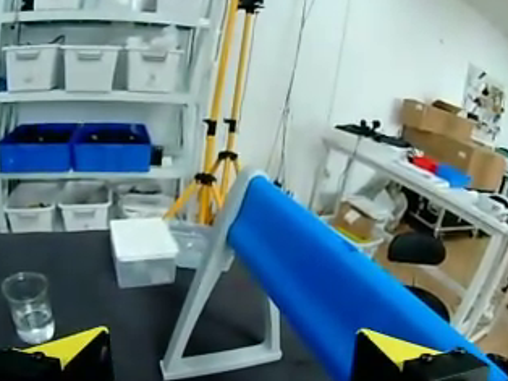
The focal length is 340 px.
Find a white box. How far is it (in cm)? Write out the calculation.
Pixel: (143, 244)
Edges: (114, 255), (177, 248)
Apparent size = √((177 - 114)² + (255 - 248)²) = 63 px
Actual size ≈ 10.6 cm
Distance from the camera = focal length × actual size / apparent size = 340 × 10.6 / 63 = 57.2 cm
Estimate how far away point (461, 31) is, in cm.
285.9
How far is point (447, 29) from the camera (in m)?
2.784
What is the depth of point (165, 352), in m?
0.434
